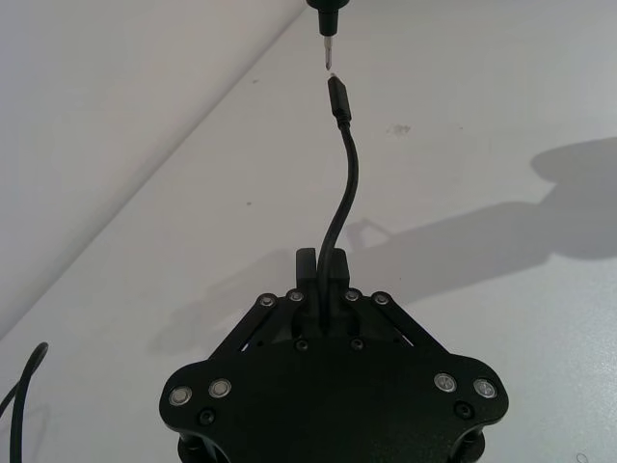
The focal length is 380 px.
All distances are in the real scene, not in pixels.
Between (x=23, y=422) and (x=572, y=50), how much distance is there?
1.940ft

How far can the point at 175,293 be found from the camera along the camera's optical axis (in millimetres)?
315

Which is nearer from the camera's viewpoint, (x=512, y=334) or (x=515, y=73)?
(x=512, y=334)

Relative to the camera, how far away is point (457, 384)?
10.2cm

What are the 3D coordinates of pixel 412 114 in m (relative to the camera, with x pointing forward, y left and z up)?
(0.393, -0.106, 0.115)

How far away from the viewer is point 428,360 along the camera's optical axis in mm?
109

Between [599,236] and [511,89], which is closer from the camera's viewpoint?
[599,236]

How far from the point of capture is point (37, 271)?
36.5 centimetres

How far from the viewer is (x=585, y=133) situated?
1.071ft

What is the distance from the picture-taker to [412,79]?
0.428m

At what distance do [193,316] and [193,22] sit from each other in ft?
1.082

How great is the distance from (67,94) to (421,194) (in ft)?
1.072

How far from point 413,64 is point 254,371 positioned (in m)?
0.432

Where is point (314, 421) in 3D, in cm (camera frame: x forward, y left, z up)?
(9.3, -0.1, -4.8)

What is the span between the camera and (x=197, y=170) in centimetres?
41.5

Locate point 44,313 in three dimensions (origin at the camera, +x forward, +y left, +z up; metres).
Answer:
(0.326, 0.230, -0.077)

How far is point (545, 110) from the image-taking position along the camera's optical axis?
353 mm

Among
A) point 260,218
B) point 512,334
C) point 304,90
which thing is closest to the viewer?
point 512,334

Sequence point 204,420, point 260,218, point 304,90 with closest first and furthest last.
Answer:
point 204,420 < point 260,218 < point 304,90

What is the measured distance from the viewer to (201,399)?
0.328 feet

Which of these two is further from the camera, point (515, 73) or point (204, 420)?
point (515, 73)

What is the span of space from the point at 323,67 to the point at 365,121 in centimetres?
13.4

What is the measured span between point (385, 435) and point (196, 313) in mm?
236
